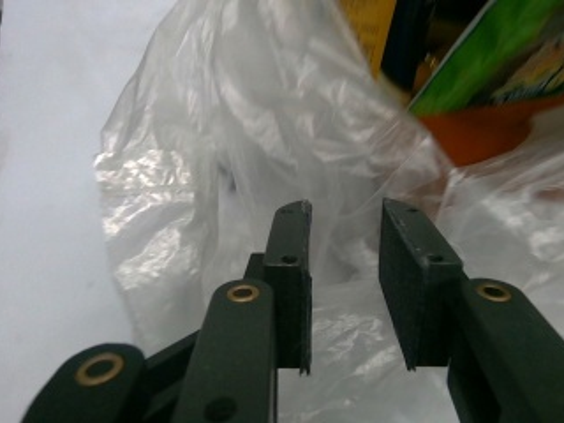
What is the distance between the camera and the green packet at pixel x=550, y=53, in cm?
Around 11.8 centimeters.

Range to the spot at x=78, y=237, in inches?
Around 6.5 inches.

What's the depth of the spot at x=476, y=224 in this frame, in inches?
Roughly 5.0 inches.

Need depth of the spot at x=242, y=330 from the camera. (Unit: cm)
Its depth is about 6.3 centimeters.

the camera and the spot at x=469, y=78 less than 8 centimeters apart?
no

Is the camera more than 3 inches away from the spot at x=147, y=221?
yes

